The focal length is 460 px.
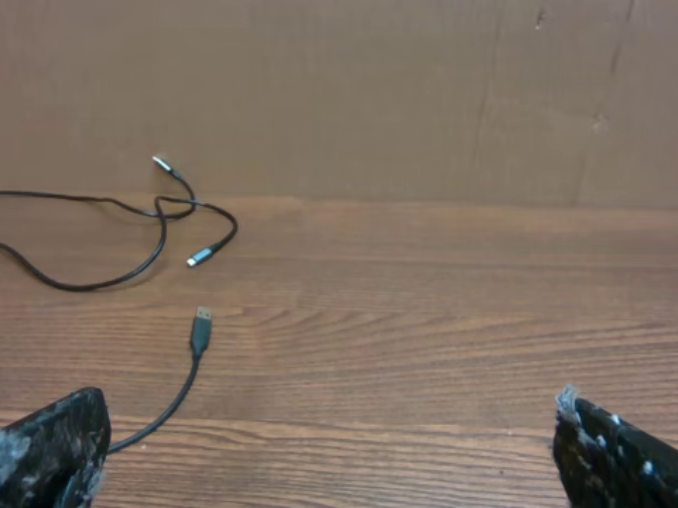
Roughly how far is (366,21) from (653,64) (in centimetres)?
34.3

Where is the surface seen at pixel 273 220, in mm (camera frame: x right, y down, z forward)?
(-80, -40, 562)

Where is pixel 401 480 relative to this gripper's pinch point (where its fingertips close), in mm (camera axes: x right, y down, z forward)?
(38, 98, 171)

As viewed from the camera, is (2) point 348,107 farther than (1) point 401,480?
Yes

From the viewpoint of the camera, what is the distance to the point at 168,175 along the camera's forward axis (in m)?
0.621

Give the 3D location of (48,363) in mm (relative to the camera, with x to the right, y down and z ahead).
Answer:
(-218, 82, 341)

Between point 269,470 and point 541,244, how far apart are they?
1.303 ft

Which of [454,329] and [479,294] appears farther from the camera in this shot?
[479,294]

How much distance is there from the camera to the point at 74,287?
425 millimetres

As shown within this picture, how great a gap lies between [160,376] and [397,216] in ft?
1.138

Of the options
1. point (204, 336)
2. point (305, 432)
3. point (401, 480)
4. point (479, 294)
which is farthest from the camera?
point (479, 294)

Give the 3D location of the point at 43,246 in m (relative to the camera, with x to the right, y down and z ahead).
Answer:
(-0.321, -0.008, 0.494)

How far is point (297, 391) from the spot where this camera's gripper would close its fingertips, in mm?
238

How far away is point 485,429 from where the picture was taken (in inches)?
11.73

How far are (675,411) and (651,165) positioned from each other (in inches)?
15.78

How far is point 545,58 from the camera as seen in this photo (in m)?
0.537

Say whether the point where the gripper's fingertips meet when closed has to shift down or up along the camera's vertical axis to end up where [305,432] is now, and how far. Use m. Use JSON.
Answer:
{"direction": "down", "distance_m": 0.081}

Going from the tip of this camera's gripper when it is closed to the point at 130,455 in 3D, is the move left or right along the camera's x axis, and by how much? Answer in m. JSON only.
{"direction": "left", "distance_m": 0.125}

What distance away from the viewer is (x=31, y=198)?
0.606 m

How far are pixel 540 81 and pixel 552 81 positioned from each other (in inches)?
0.60

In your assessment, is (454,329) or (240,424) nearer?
(240,424)

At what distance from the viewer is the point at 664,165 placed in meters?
0.596

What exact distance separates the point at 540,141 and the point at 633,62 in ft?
0.431

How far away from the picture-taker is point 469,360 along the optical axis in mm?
355

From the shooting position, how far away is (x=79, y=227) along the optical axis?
0.532 metres

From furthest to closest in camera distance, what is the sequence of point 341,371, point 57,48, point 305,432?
point 57,48 > point 341,371 > point 305,432

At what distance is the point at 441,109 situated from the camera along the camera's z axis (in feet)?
1.865
